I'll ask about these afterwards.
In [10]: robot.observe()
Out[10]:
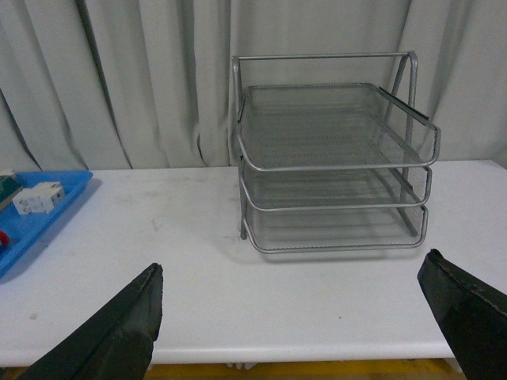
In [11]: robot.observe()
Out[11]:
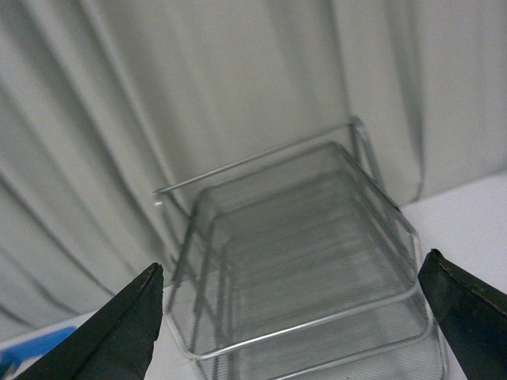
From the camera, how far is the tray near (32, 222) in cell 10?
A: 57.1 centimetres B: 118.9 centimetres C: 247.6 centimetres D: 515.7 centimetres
A

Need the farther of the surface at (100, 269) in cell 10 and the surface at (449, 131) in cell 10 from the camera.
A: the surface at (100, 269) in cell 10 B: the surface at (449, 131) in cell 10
B

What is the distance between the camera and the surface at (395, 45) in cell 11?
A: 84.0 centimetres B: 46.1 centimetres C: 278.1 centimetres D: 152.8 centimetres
B

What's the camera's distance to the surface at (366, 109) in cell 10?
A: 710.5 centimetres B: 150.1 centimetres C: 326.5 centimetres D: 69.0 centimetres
D

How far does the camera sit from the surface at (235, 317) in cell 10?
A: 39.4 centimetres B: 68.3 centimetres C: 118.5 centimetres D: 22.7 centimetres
A

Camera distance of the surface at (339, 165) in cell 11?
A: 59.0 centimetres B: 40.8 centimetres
A

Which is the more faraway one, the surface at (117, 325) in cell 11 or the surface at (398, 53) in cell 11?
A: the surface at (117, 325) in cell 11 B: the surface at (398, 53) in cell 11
B

